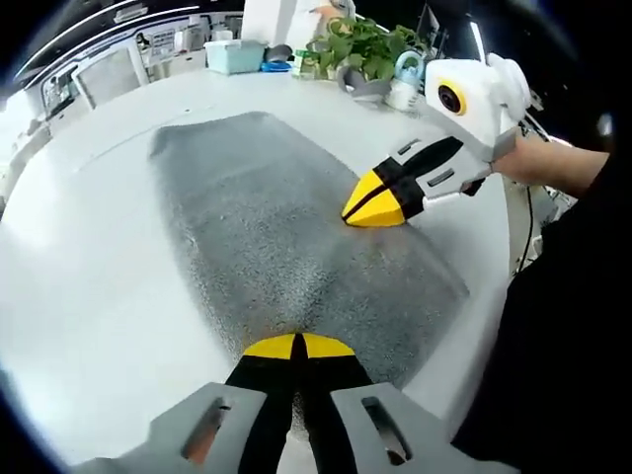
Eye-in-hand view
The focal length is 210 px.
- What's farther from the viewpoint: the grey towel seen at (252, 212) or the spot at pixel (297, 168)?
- The spot at pixel (297, 168).
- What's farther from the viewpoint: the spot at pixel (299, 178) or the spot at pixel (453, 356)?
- The spot at pixel (299, 178).
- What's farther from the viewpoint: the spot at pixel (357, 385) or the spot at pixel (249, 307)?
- The spot at pixel (249, 307).
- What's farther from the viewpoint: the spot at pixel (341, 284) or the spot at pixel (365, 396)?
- The spot at pixel (341, 284).
